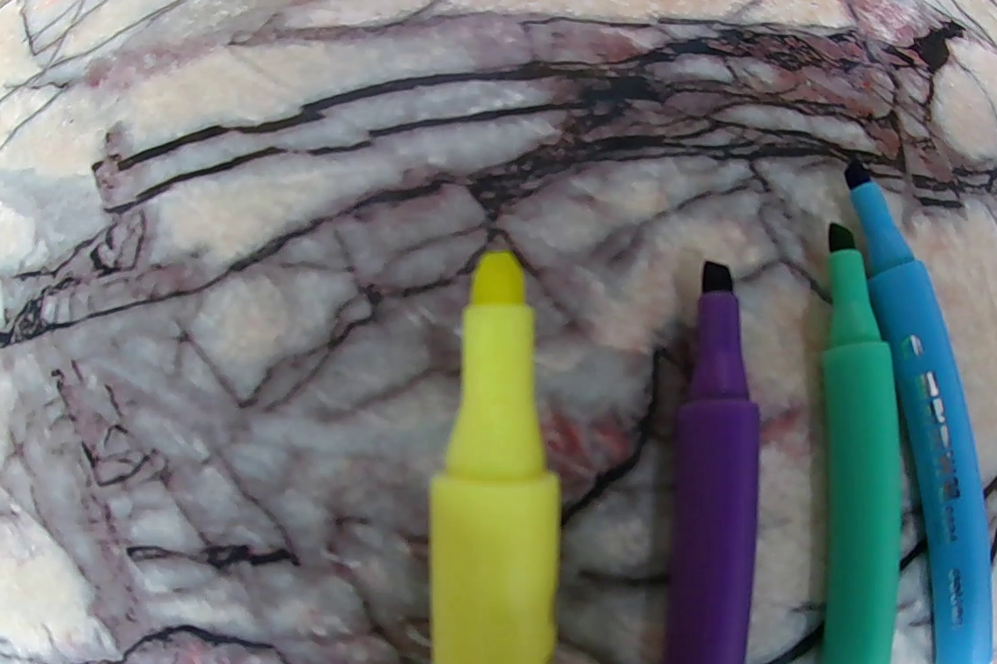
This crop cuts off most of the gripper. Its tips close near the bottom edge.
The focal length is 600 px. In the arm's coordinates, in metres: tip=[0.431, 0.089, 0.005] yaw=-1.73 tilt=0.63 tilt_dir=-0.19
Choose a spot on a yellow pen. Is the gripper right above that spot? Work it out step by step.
Yellow pen: at (494, 529)
Spot straight below the gripper: (509, 662)
Offset right in the picture ~ -0.003 m
Offset up in the picture ~ 0.028 m
Picture right, in the arm's axes = (cos(yaw), sin(yaw)) = (cos(-1.73), sin(-1.73)) = (-0.159, -0.987)
Picture up, in the arm's axes = (-sin(yaw), cos(yaw)) = (0.987, -0.159)
Move = offset right * picture right + offset up * picture up = -0.003 * (-0.159, -0.987) + 0.028 * (0.987, -0.159) = (0.028, -0.001) m
Target = tip + move = (0.431, 0.089) + (0.028, -0.001) = (0.459, 0.088) m
Length of the move = sqrt(0.028**2 + (-0.001)**2) = 0.028 m
Lined up (within 0.02 m)? 0.028 >= 0.02, so no
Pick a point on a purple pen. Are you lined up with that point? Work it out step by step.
Purple pen: at (712, 485)
Spot straight below the gripper: (509, 662)
Offset right in the picture ~ 0.033 m
Offset up in the picture ~ 0.030 m
Picture right, in the arm's axes = (cos(yaw), sin(yaw)) = (cos(-1.73), sin(-1.73)) = (-0.159, -0.987)
Picture up, in the arm's axes = (-sin(yaw), cos(yaw)) = (0.987, -0.159)
Move = offset right * picture right + offset up * picture up = 0.033 * (-0.159, -0.987) + 0.030 * (0.987, -0.159) = (0.024, -0.037) m
Target = tip + move = (0.431, 0.089) + (0.024, -0.037) = (0.455, 0.052) m
Length of the move = sqrt(0.024**2 + (-0.037)**2) = 0.044 m
Lined up (within 0.02 m)? 0.044 >= 0.02, so no
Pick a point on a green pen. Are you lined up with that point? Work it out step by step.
Green pen: at (854, 529)
Spot straight below the gripper: (509, 662)
Offset right in the picture ~ 0.063 m
Offset up in the picture ~ 0.019 m
Picture right, in the arm's axes = (cos(yaw), sin(yaw)) = (cos(-1.73), sin(-1.73)) = (-0.159, -0.987)
Picture up, in the arm's axes = (-sin(yaw), cos(yaw)) = (0.987, -0.159)
Move = offset right * picture right + offset up * picture up = 0.063 * (-0.159, -0.987) + 0.019 * (0.987, -0.159) = (0.009, -0.065) m
Target = tip + move = (0.431, 0.089) + (0.009, -0.065) = (0.440, 0.024) m
Length of the move = sqrt(0.009**2 + (-0.065)**2) = 0.066 m
Lined up (within 0.02 m)? 0.066 >= 0.02, so no
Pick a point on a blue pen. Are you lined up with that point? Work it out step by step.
Blue pen: at (926, 458)
Spot straight below the gripper: (509, 662)
Offset right in the picture ~ 0.086 m
Offset up in the picture ~ 0.031 m
Picture right, in the arm's axes = (cos(yaw), sin(yaw)) = (cos(-1.73), sin(-1.73)) = (-0.159, -0.987)
Picture up, in the arm's axes = (-sin(yaw), cos(yaw)) = (0.987, -0.159)
Move = offset right * picture right + offset up * picture up = 0.086 * (-0.159, -0.987) + 0.031 * (0.987, -0.159) = (0.017, -0.090) m
Target = tip + move = (0.431, 0.089) + (0.017, -0.090) = (0.448, -0.001) m
Length of the move = sqrt(0.017**2 + (-0.090)**2) = 0.092 m
Lined up (within 0.02 m)? 0.092 >= 0.02, so no
